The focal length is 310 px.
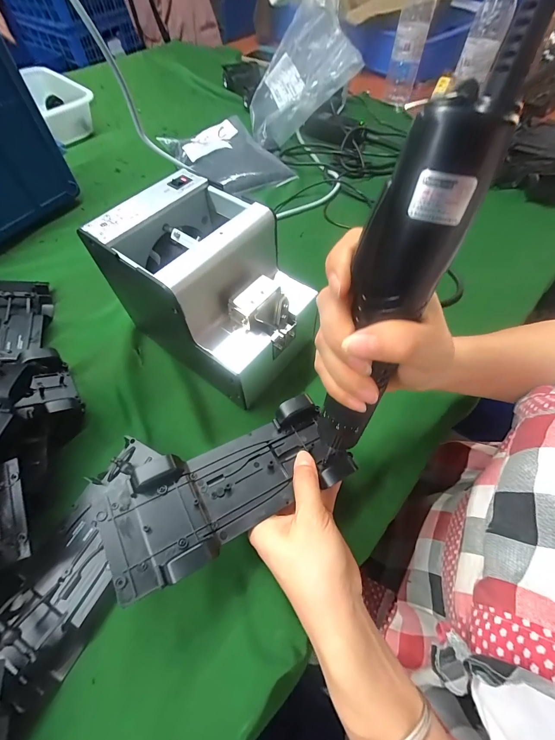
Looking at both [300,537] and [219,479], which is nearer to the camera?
[300,537]

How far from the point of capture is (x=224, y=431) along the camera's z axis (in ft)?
1.047

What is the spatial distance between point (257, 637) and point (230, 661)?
0.025 metres

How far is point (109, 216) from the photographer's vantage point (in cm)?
27.4

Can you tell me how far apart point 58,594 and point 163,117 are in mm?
979

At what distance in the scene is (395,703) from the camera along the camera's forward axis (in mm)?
193

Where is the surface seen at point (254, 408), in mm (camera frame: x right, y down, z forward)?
(-24, 41, 335)

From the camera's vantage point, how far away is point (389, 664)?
0.677 feet

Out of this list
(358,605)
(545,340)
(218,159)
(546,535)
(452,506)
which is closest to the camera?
(546,535)

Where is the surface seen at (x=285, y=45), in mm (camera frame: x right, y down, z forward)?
(15, -612, 590)

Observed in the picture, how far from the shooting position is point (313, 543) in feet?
0.701

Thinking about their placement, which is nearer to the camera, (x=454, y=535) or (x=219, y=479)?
(x=219, y=479)

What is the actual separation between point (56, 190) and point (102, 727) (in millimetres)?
646

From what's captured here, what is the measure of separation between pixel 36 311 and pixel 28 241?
7.25 inches

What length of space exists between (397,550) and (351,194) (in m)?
0.545

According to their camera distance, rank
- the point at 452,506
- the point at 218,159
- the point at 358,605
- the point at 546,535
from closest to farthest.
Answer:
the point at 546,535 → the point at 358,605 → the point at 452,506 → the point at 218,159

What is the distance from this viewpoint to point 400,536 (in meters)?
0.389

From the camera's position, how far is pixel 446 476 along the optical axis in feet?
1.331

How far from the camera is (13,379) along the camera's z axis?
250 millimetres

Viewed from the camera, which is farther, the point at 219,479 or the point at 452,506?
the point at 452,506

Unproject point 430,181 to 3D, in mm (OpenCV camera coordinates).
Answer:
(58, -71, 118)

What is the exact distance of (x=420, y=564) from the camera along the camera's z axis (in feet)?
1.056

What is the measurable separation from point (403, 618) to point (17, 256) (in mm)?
696
